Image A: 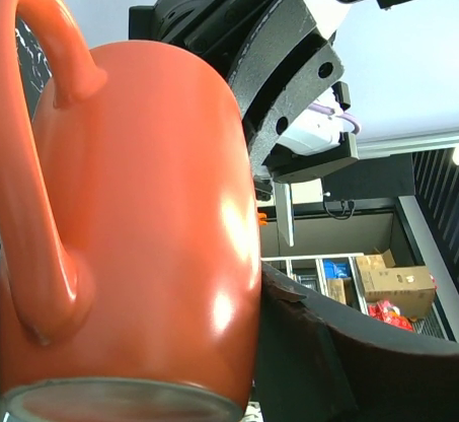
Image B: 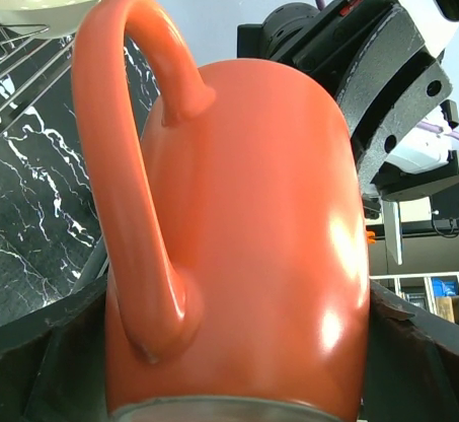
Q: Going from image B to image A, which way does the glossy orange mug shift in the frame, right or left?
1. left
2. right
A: 1
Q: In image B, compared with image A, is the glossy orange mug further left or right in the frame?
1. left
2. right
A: 2
